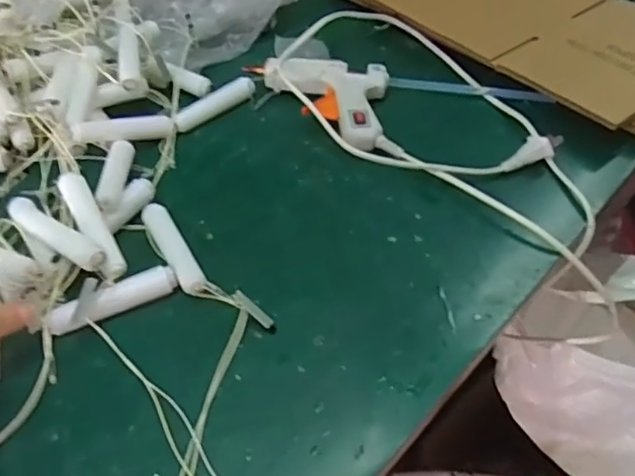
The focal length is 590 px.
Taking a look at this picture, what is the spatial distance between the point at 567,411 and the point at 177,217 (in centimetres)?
44.1

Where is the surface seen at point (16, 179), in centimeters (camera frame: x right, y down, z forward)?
(-26.3, -5.1, 51.0)

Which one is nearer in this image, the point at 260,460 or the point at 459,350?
the point at 260,460

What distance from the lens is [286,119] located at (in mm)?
570

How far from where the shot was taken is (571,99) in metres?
0.548

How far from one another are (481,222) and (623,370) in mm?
218

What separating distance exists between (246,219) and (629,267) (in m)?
0.398

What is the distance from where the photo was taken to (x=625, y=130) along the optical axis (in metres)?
0.538

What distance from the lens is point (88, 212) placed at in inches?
17.10

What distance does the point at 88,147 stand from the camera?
0.530m

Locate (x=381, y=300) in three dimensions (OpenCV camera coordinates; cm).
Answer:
(4.5, 4.4, 41.9)

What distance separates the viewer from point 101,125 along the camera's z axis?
51.1cm

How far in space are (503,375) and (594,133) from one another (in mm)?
261

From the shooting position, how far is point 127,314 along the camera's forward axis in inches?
15.90

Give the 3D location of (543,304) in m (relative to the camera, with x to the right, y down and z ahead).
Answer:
(0.266, 0.078, 0.709)

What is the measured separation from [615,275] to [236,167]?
39.2 cm

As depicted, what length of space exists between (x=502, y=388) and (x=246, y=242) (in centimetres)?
34.9

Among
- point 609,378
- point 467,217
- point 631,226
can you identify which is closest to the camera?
point 467,217

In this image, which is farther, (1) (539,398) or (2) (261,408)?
(1) (539,398)

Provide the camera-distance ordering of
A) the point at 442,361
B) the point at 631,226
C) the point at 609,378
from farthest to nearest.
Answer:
1. the point at 631,226
2. the point at 609,378
3. the point at 442,361

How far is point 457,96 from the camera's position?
23.35 inches

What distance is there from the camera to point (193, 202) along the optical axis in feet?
1.610

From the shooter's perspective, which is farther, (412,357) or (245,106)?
(245,106)
